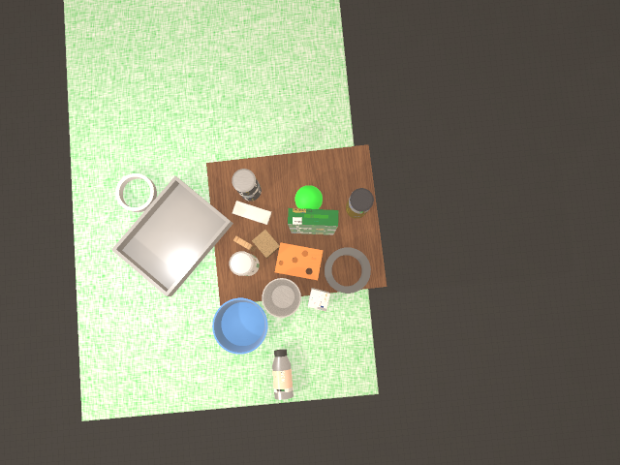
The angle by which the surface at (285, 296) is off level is 0 deg.
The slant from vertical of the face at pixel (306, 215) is 90 deg.
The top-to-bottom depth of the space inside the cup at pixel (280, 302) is 7.1 centimeters.
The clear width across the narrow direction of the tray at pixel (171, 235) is 15.7 centimeters.
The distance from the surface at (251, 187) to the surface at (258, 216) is 13.1 centimeters.
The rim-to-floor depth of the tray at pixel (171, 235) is 3.7 centimeters.
